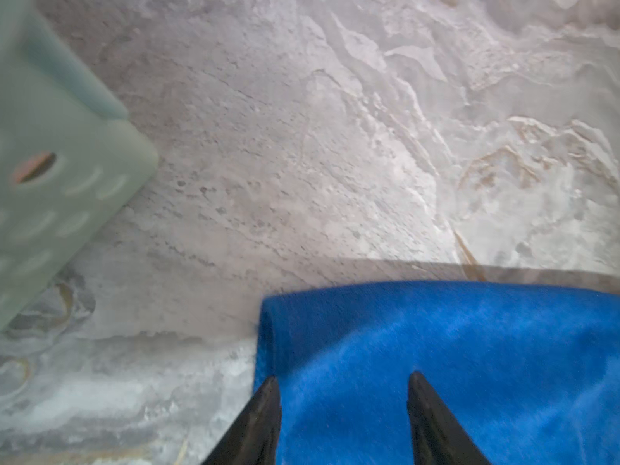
Q1. Operator check: the royal blue towel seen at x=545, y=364 left or right of TCP?
A1. right

Q2. Along the approach vector, what's the offset from the TCP to the royal blue towel? I need it in cm. No need to be exact.
A2. 5 centimeters

